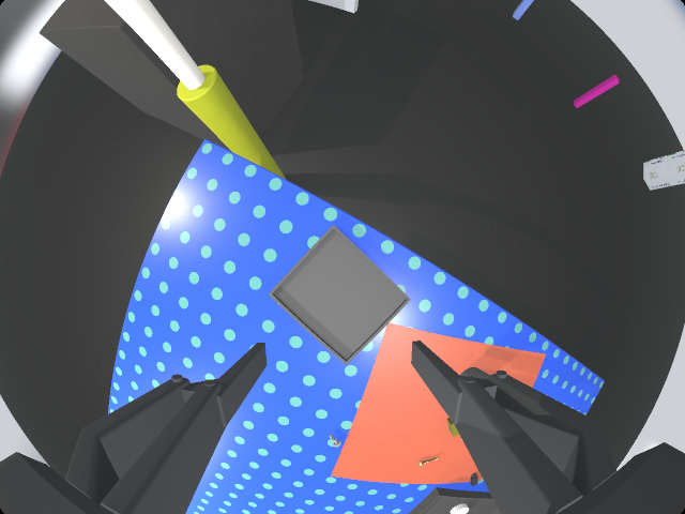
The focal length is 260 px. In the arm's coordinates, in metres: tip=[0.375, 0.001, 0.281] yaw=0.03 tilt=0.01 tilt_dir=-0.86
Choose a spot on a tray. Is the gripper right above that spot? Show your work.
Tray: pixel (339, 296)
Where the gripper would land: (337, 292)
Error right in the image: about 0.005 m
Error up in the image: about -0.006 m
Image right, in the arm's axes = (cos(yaw), sin(yaw)) = (cos(0.03), sin(0.03)) = (1.000, 0.030)
Image up, in the arm's axes = (-sin(yaw), cos(yaw)) = (-0.030, 1.000)
Move = error right * image right + error up * image up = 0.005 * (1.000, 0.030) + (-0.006) * (-0.030, 1.000) = (0.005, -0.006) m
Target = tip + move = (0.375, 0.001) + (0.005, -0.006) = (0.380, -0.005) m
Length of the move = sqrt(0.005^2 + (-0.006)^2) = 0.008 m
Lined up (within 0.02 m)? 0.008 < 0.02, so yes
